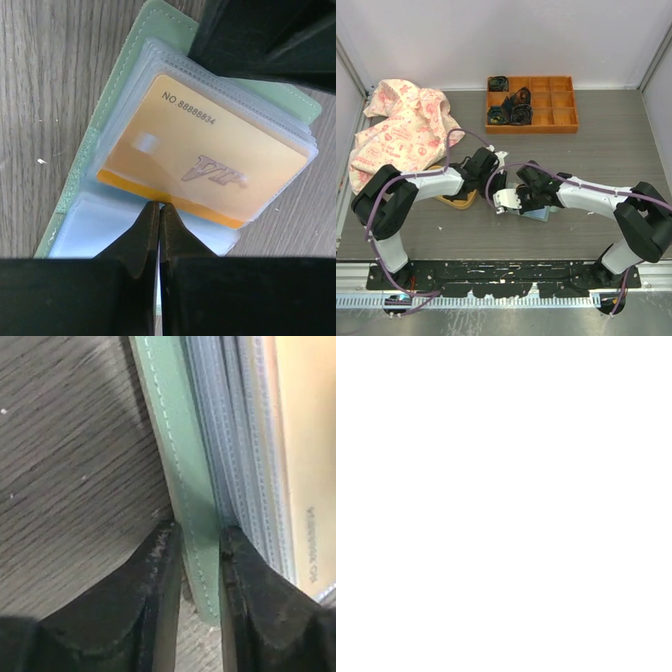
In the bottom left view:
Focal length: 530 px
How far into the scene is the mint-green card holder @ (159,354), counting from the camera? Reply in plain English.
About 12.7 cm.

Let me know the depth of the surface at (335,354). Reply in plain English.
It's roughly 12.3 cm from the lens.

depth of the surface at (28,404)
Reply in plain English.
Approximately 12.3 cm.

